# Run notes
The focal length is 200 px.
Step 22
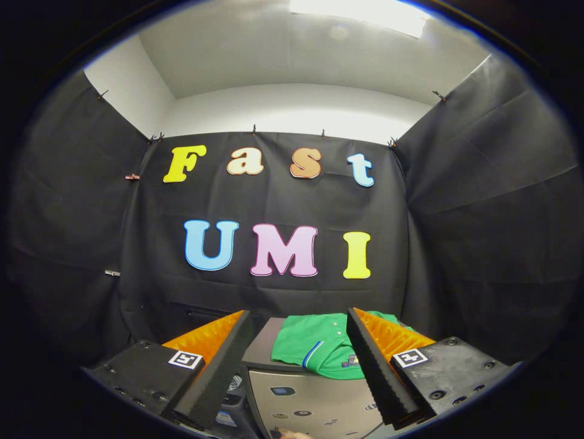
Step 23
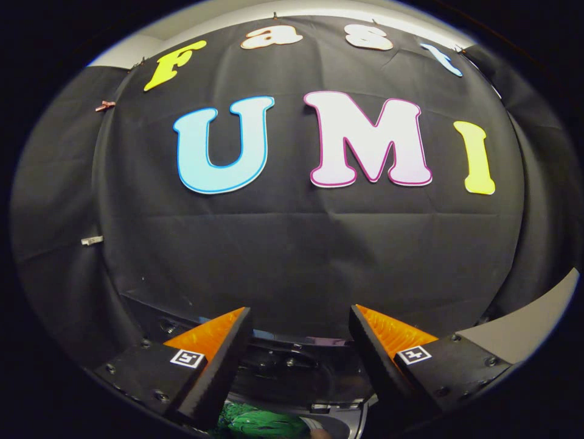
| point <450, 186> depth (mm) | 449 |
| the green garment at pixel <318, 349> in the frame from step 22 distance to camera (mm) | 301 |
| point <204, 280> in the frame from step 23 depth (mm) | 546 |
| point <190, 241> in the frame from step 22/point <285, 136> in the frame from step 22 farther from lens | point <285, 136> in the frame from step 22 |
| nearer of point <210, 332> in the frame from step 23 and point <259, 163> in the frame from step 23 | point <210, 332> in the frame from step 23 |
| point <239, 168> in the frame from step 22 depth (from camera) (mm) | 1202 |
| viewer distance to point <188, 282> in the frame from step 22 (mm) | 934 |
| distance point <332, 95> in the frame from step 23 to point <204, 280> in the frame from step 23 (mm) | 730 |
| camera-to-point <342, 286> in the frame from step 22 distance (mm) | 989 |
